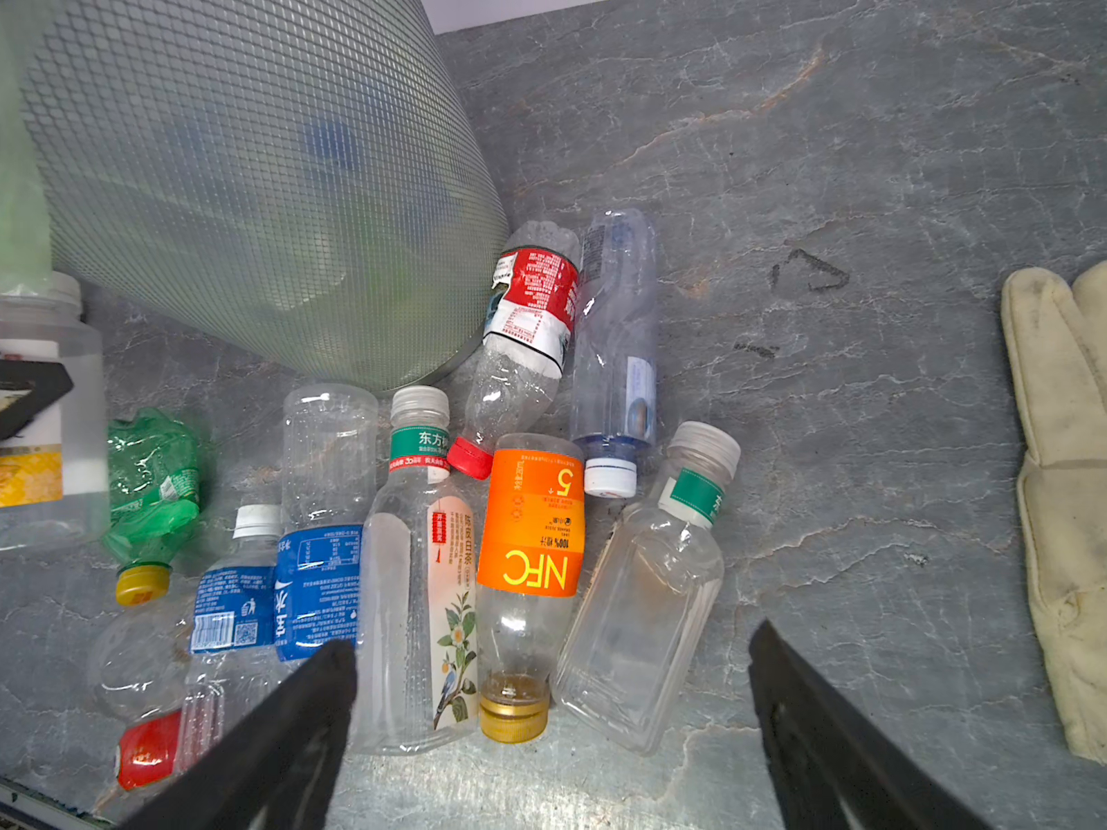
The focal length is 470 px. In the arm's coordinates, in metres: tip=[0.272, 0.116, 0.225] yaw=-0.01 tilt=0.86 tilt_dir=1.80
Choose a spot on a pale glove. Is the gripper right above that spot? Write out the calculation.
Pale glove: at (1105, 341)
Spot straight below the gripper: (630, 616)
Gap right in the image ≈ 0.266 m
Gap up in the image ≈ 0.131 m
Image right, in the arm's axes = (cos(yaw), sin(yaw)) = (cos(-0.01), sin(-0.01)) = (1.000, -0.010)
Image up, in the arm's axes = (-sin(yaw), cos(yaw)) = (0.010, 1.000)
Move = gap right × image right + gap up × image up = 0.266 × (1.000, -0.010) + 0.131 × (0.010, 1.000) = (0.267, 0.128) m
Target = tip + move = (0.272, 0.116) + (0.267, 0.128) = (0.539, 0.244) m
Distance to move = √(0.267² + 0.128²) = 0.296 m
Lined up (within 0.02 m)? 0.296 ≥ 0.02, so no
